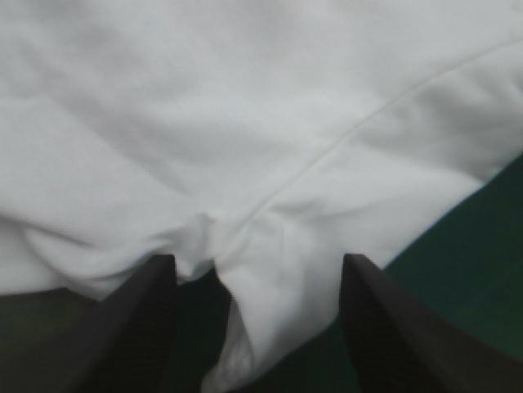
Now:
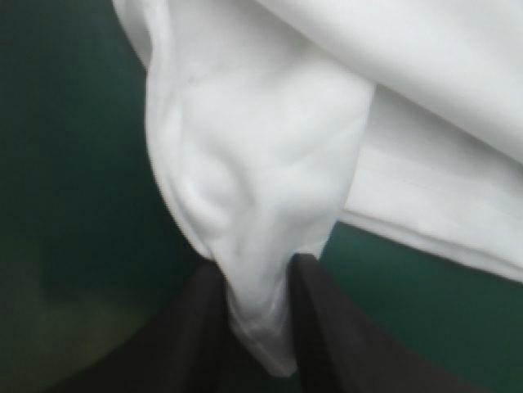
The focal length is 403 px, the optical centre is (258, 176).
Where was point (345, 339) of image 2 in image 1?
on the gripper
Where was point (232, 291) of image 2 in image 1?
moved
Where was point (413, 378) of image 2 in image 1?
on the gripper
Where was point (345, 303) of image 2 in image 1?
on the gripper
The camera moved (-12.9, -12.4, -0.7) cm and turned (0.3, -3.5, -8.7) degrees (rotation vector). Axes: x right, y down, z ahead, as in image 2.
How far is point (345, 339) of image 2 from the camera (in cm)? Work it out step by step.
Same point in image 1: it moves with the camera, so can't triangulate
Depth by eye ≈ 7.4 cm
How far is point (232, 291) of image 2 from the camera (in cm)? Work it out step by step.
Same point in image 1: it moved, so can't triangulate
Depth by eye ≈ 10.5 cm
